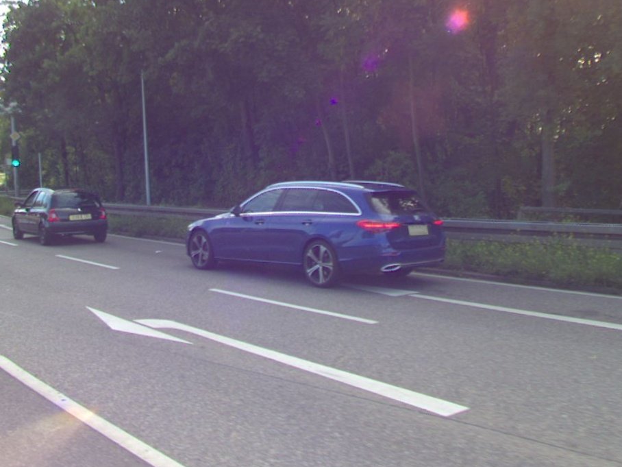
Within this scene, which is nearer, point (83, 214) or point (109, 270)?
point (109, 270)

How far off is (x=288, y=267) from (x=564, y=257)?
12.5ft

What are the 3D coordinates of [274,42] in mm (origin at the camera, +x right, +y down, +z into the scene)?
(-866, -4323, 15652)

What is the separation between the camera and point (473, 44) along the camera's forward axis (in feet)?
60.0

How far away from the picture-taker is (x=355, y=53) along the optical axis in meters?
14.6

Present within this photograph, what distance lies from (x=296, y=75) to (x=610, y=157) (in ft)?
26.5

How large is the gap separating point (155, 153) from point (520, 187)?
14459 mm

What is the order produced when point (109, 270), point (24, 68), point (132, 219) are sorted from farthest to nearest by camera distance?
point (24, 68) > point (132, 219) > point (109, 270)

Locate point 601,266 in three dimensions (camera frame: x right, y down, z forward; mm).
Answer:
(3743, 394, 9311)

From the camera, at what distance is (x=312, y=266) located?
31.6 feet

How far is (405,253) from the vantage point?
863 centimetres

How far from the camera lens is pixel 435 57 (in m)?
19.6

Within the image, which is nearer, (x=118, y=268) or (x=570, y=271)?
(x=570, y=271)

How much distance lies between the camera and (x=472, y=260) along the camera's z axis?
9.80 meters

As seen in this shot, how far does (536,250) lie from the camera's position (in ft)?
34.5

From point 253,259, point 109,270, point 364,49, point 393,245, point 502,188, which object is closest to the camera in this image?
point 393,245

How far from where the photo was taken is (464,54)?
17264mm

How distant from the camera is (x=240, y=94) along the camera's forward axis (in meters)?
17.5

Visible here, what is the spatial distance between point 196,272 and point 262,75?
5.98m

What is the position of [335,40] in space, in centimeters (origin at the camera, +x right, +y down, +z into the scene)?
(52, -409, 1470)

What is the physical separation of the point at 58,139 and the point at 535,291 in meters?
34.7

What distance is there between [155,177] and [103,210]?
460 inches

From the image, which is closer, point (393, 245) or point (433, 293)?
point (393, 245)
